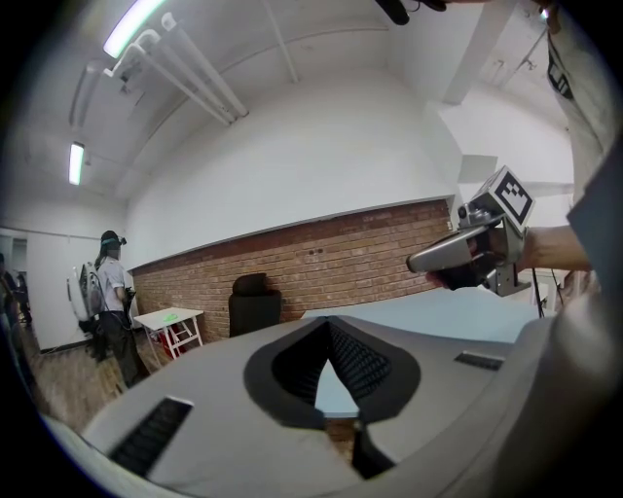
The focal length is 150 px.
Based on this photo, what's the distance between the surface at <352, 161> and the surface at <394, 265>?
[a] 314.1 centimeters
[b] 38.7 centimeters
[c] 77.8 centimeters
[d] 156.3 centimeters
c
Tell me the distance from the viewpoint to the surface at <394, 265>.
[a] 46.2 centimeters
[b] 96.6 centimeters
b
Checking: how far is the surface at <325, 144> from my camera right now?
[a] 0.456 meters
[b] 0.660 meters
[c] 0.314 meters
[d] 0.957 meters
d
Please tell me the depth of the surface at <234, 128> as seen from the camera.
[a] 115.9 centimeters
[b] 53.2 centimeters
a
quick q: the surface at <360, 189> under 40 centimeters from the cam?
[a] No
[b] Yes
a
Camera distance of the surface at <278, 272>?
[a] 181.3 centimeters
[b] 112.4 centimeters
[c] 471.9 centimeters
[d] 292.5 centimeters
b
